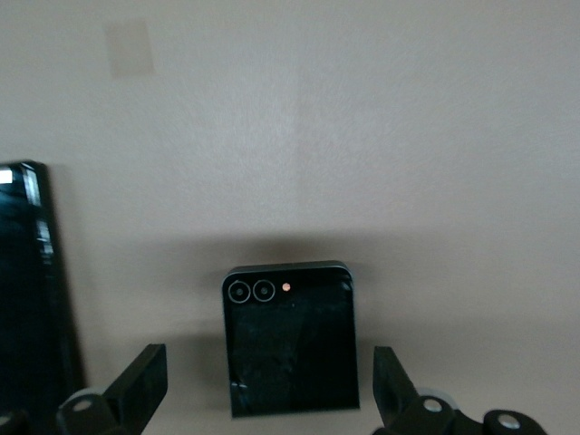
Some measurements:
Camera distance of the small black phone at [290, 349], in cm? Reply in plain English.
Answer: The small black phone at [290, 349] is at a depth of 18.5 cm.
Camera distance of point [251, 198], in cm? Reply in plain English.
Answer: Point [251, 198] is at a depth of 20.2 cm.
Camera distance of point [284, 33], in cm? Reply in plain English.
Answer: Point [284, 33] is at a depth of 19.5 cm.
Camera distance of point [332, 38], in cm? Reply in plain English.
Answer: Point [332, 38] is at a depth of 19.6 cm.
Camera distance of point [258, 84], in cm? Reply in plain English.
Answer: Point [258, 84] is at a depth of 19.7 cm.
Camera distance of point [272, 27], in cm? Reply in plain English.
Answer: Point [272, 27] is at a depth of 19.5 cm.
